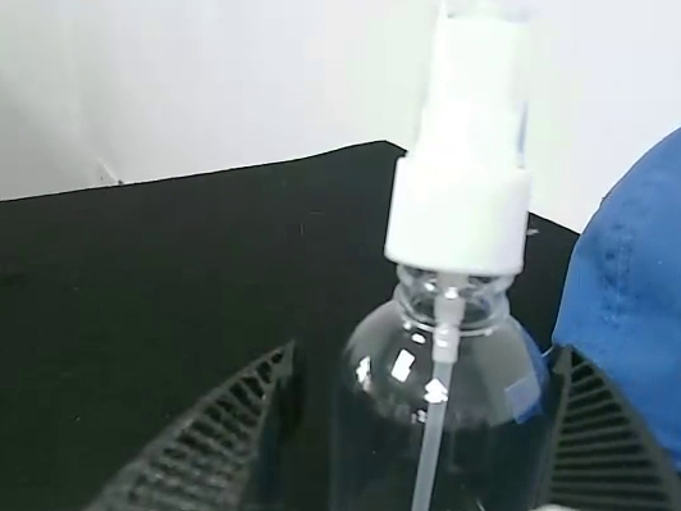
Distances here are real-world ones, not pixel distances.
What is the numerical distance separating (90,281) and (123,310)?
3.3 cm

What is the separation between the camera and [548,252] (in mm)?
388

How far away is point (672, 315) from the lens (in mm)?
196

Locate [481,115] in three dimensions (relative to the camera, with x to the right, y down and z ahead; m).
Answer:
(0.027, -0.027, 0.110)

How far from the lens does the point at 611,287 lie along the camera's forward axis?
215 millimetres

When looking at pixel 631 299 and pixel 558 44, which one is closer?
pixel 631 299

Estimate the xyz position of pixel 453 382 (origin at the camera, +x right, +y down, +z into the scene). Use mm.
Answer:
(21, 24, 108)

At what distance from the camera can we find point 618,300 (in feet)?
0.696

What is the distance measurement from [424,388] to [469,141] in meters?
0.048

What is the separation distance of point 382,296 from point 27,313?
17.2 cm

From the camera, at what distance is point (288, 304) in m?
0.301

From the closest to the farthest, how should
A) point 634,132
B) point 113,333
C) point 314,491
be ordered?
point 314,491, point 113,333, point 634,132

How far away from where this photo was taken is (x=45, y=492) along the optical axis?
7.70 inches

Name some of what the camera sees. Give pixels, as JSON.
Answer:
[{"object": "clear plastic bottle", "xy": [449, 443]}]

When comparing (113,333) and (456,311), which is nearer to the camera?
(456,311)

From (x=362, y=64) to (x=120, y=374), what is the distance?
0.446 m

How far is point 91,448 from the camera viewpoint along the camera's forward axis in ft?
0.697

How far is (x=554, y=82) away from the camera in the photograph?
442 mm
